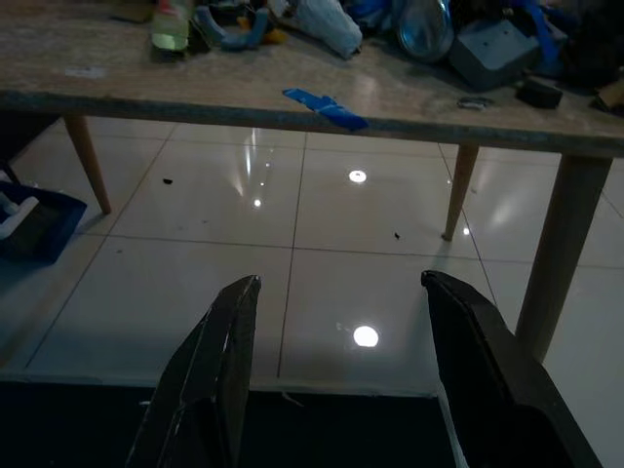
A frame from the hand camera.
Hey, which is nearer the camera, the surface at (249,115) or the surface at (178,357)?
Answer:
the surface at (178,357)
I'd like the distance from the camera to the blue tape strip near (324,108). (in millimetres)
Answer:
approx. 283 millimeters
The surface at (411,32) is how far from the camera, in millimetres?
Answer:
approx. 349 millimeters
Depth check: which is nearer the camera, the surface at (336,62) or the surface at (22,99)?
Answer:
the surface at (22,99)
depth from camera for the surface at (173,84)
(in millimetres)
Answer:
approx. 304 millimeters
From the camera, how far is the surface at (564,17), in millimetres?
Answer:
approx. 324 millimeters
